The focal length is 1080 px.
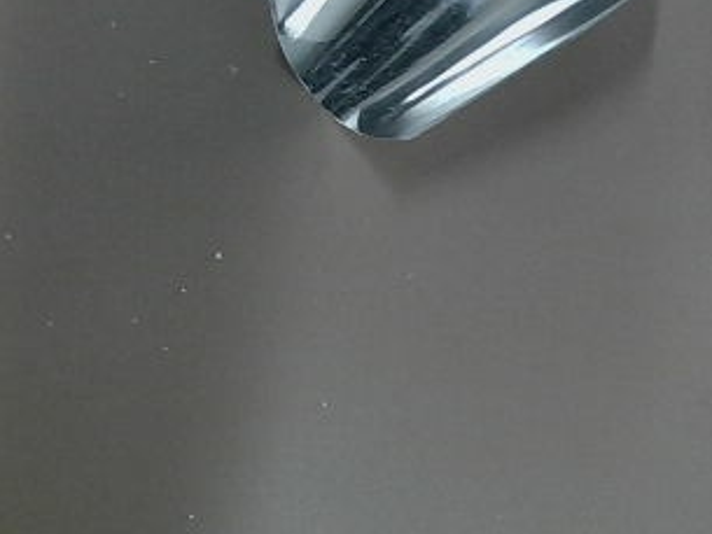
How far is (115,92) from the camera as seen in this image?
0.37 meters

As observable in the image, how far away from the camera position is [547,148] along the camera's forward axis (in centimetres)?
36.2

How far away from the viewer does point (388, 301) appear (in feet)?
1.20

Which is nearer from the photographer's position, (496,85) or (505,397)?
(496,85)

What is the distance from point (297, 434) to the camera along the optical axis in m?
0.37

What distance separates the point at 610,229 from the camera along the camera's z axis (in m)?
0.36

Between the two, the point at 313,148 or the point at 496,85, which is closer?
the point at 496,85

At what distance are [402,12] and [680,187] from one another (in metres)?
0.11

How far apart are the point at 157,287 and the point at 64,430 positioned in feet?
0.18

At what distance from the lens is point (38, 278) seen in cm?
37.4

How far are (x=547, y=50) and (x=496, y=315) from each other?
0.09m

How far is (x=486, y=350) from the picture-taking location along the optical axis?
0.36 meters

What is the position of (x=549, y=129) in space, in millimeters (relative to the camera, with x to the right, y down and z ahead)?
(66, -47, 362)

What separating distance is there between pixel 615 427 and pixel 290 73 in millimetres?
163

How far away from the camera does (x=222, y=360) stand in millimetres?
370

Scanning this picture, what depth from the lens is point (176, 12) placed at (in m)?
0.37

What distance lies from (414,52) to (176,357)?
0.423 feet

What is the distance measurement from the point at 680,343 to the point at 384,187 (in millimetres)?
114

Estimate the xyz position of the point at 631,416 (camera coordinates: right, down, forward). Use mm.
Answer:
(93, 50, 360)

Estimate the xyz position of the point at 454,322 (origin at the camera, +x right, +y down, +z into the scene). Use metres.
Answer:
(0.033, 0.019, 0.364)
